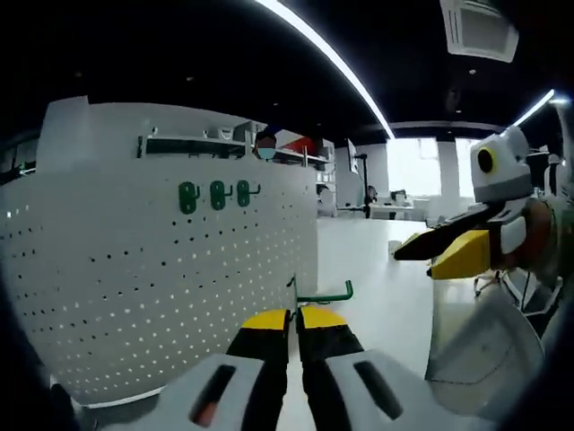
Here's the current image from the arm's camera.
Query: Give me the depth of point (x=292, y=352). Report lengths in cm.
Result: approx. 31.8cm
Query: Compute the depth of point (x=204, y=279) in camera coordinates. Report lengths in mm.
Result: approx. 262mm
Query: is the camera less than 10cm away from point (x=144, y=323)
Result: no
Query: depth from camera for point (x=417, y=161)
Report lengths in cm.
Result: approx. 445.4cm
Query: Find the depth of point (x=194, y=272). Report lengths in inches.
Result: approx. 9.8in
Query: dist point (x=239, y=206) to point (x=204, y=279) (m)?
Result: approx. 0.134m
